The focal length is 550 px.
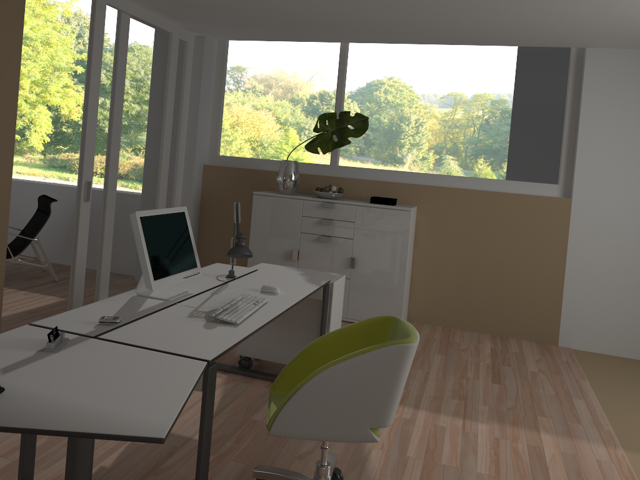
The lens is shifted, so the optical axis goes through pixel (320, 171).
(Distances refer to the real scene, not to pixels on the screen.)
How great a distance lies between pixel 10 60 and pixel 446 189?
3.64 m

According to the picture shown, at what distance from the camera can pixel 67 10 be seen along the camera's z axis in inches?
485

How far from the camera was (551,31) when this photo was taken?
4.38 m

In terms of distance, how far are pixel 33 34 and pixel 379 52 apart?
31.9 ft

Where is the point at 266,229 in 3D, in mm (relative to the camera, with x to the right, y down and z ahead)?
(-509, 544, 5240)

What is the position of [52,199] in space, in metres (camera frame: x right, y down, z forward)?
(-2.69, 0.28, 5.55)

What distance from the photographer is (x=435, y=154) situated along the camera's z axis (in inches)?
207

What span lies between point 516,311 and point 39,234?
17.4 ft

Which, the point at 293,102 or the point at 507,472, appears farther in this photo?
the point at 293,102

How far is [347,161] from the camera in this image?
5519 mm

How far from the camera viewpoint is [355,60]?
18.1 feet

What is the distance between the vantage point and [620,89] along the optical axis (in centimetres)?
472

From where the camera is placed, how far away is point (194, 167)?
5.68 metres

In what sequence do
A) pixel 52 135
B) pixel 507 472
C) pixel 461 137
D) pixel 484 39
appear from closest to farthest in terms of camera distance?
pixel 507 472 → pixel 484 39 → pixel 461 137 → pixel 52 135

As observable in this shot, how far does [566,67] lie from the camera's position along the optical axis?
16.2 ft

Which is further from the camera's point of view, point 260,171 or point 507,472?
point 260,171

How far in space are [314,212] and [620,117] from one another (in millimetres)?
2792

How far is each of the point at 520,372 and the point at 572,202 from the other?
1591 millimetres

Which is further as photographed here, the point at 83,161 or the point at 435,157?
the point at 435,157

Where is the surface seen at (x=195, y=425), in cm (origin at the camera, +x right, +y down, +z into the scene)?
(-65, 133, 289)

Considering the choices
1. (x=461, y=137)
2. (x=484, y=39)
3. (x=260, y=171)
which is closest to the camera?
(x=484, y=39)

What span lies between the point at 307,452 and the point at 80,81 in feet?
38.2

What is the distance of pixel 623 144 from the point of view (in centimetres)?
471
